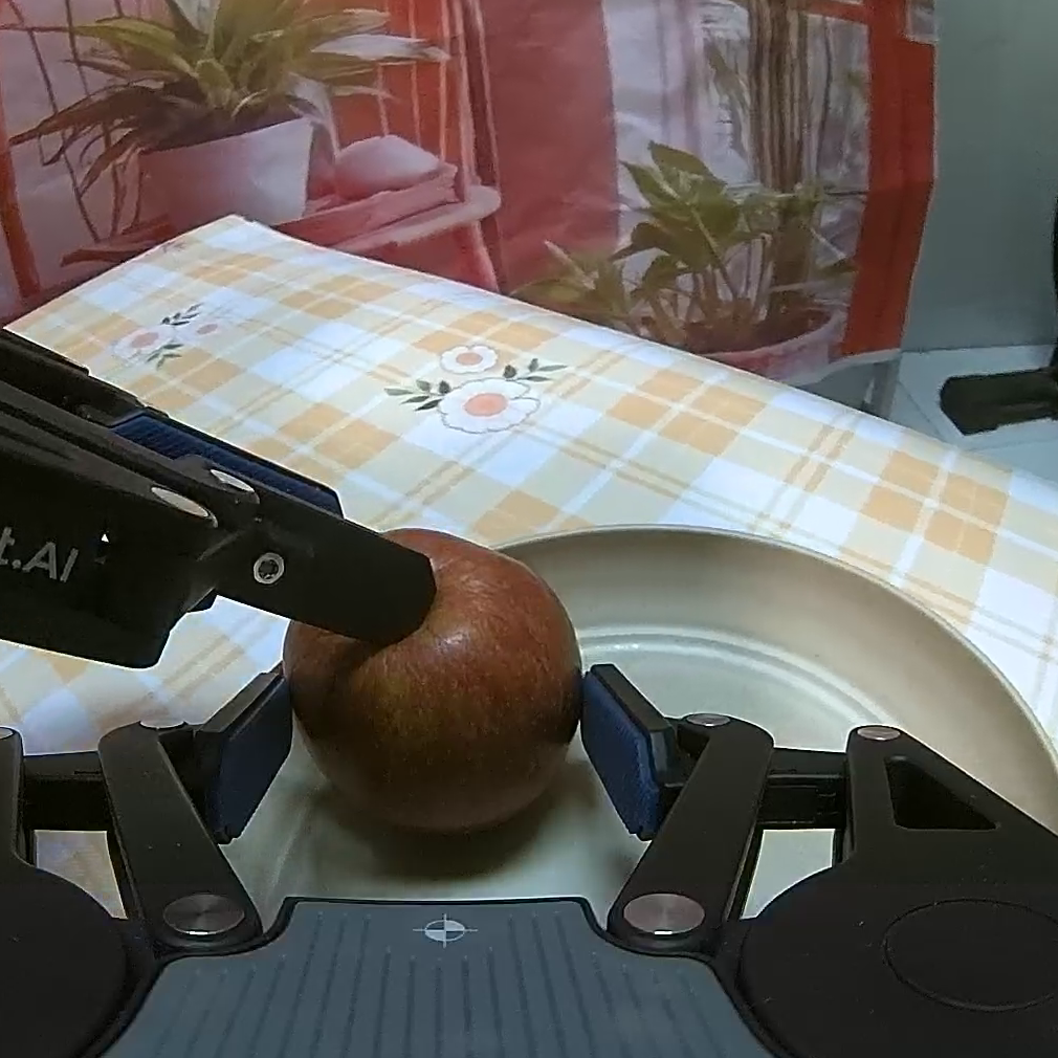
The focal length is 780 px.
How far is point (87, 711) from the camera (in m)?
0.214
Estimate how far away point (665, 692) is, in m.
0.184
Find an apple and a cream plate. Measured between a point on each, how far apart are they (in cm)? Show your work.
Apple: at (434, 692), depth ≈ 12.4 cm
Cream plate: at (837, 639), depth ≈ 17.5 cm
Offset in the image plane ≈ 10.1 cm
Depth offset = 17.5 - 12.4 = 5.1 cm
Distance = sqrt(offset in the image plane^2 + depth offset^2) = sqrt(10.1^2 + 5.1^2) = 11.3 cm
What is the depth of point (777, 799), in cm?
8.7
